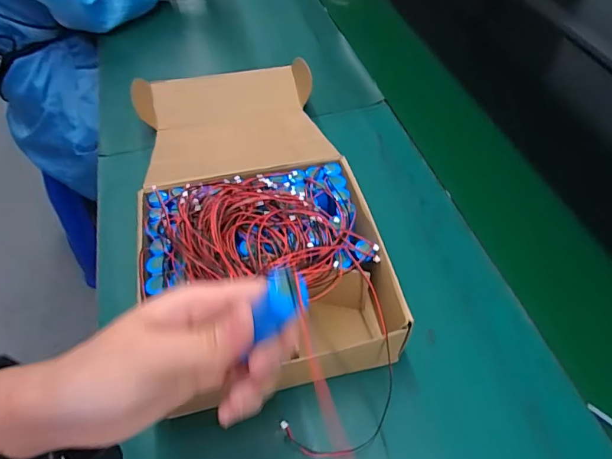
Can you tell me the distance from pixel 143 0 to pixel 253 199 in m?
0.55

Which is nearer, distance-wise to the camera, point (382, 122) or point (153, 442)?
point (153, 442)

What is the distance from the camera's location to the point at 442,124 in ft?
2.65

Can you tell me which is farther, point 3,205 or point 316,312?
point 3,205

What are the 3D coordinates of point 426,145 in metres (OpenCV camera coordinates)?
(0.239, -0.166, 0.857)

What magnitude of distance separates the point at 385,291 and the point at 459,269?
0.12m

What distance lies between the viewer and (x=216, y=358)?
20.7cm

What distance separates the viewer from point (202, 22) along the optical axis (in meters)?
0.85

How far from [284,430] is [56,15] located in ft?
2.35

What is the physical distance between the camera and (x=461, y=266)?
458 millimetres

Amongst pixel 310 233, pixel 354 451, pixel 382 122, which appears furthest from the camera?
pixel 382 122

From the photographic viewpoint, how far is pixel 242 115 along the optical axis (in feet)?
2.04

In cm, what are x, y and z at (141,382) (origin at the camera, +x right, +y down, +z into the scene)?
(-7.3, 6.8, 20.2)

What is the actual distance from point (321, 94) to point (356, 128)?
81 millimetres

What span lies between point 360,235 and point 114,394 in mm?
240

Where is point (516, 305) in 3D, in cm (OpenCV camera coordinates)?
(20.0, 7.2, 40.7)

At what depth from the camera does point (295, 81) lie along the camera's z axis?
1.977ft

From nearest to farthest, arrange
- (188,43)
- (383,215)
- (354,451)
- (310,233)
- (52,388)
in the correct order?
(52,388) < (354,451) < (310,233) < (383,215) < (188,43)

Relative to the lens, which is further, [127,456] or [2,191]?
[2,191]

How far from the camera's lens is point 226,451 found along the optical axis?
1.160 feet

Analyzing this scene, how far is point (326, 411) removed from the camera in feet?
1.19

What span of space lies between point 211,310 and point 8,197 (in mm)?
1816

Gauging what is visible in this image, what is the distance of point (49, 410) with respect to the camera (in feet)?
0.70
